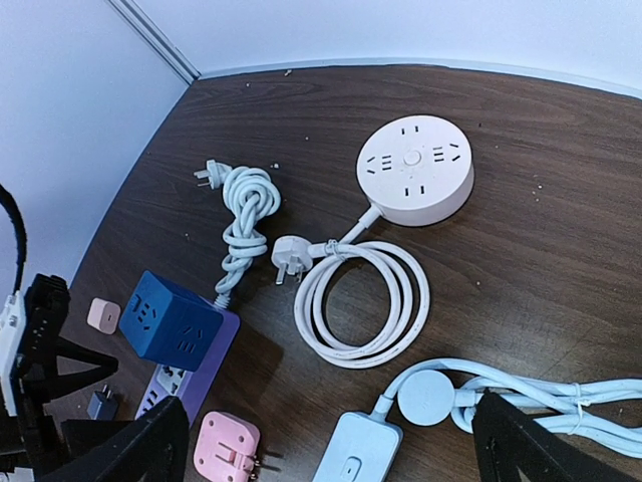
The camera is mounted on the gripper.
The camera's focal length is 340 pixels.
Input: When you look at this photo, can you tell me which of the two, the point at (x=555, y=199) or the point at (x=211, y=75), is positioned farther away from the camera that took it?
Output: point at (x=211, y=75)
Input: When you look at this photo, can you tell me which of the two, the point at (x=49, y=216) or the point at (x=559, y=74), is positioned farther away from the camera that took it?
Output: point at (x=49, y=216)
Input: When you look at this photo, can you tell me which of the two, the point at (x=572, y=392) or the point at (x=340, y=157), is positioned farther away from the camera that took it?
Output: point at (x=340, y=157)
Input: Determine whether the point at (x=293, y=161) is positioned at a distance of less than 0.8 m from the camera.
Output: Yes
